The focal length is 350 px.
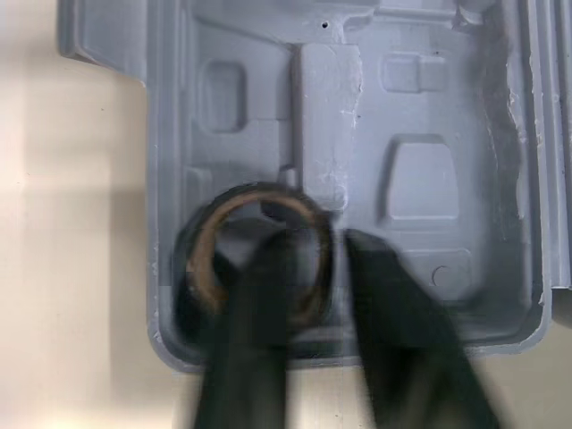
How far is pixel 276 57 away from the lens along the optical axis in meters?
0.112

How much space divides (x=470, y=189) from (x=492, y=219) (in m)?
0.013

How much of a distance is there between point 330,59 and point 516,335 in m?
0.102

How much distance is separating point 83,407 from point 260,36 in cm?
12.6

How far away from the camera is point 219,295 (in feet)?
0.308

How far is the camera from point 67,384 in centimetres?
10.3

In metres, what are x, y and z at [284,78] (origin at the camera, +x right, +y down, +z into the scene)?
(-0.002, -0.043, 0.112)

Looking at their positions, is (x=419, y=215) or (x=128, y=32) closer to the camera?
(x=128, y=32)

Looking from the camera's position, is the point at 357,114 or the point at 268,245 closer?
the point at 268,245

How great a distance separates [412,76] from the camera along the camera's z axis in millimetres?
120

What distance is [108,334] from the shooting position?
0.346 ft

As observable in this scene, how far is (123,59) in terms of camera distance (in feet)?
0.300

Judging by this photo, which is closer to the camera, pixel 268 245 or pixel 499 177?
pixel 268 245

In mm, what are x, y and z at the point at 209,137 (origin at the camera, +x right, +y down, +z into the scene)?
(-24, -23, 106)

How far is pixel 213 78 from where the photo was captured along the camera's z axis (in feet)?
0.353

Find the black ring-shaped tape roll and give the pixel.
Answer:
(204, 250)

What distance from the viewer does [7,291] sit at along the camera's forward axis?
103mm

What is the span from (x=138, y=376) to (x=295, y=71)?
0.106 metres
